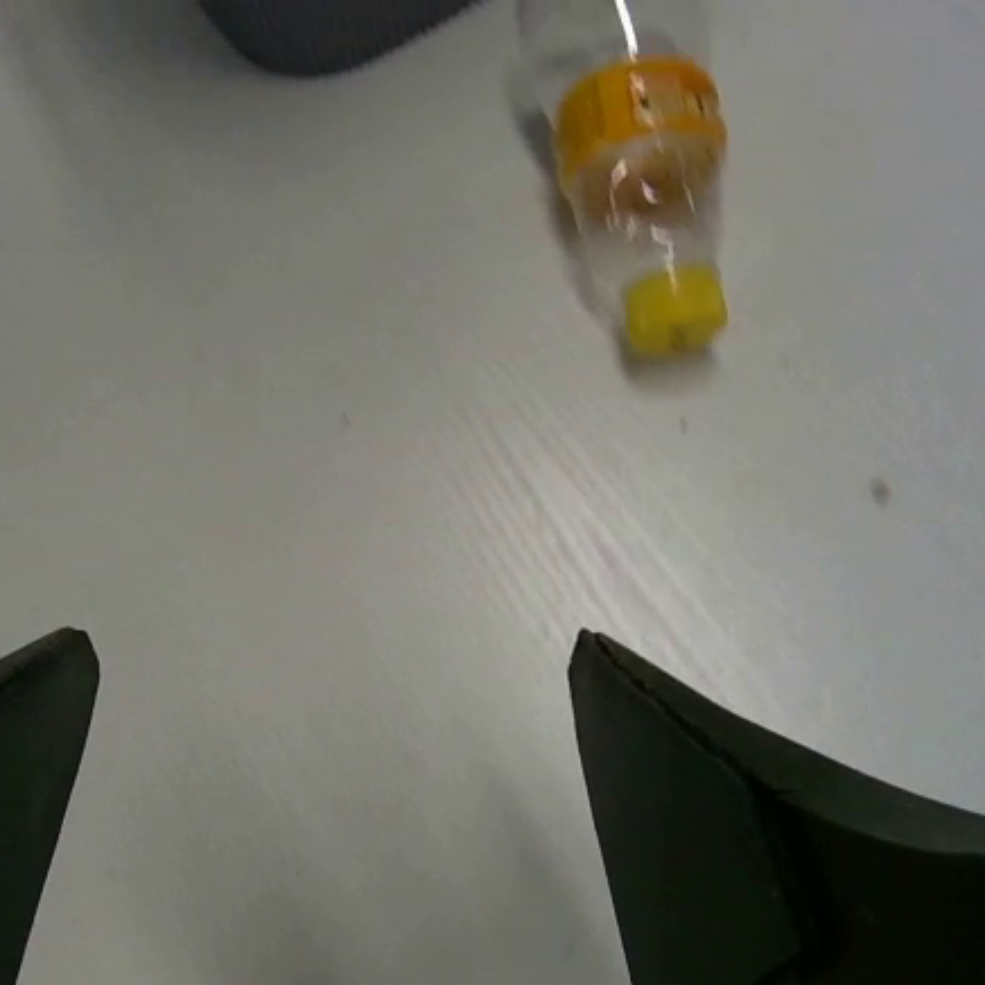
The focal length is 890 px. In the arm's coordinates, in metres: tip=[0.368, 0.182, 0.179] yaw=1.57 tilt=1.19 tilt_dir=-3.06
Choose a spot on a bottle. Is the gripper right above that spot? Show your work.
Bottle: pixel (622, 89)
Spot straight below the gripper: (441, 743)
Offset right in the image ~ 0.070 m
Offset up in the image ~ 0.203 m
Image right, in the arm's axes = (cos(yaw), sin(yaw)) = (cos(1.57), sin(1.57)) = (0.001, 1.000)
Image up, in the arm's axes = (-sin(yaw), cos(yaw)) = (-1.000, 0.001)
Move = offset right * image right + offset up * image up = 0.070 * (0.001, 1.000) + 0.203 * (-1.000, 0.001) = (-0.203, 0.070) m
Target = tip + move = (0.368, 0.182) + (-0.203, 0.070) = (0.165, 0.252) m
Length of the move = sqrt((-0.203)**2 + 0.070**2) = 0.215 m
Lined up (within 0.02 m)? 0.215 >= 0.02, so no
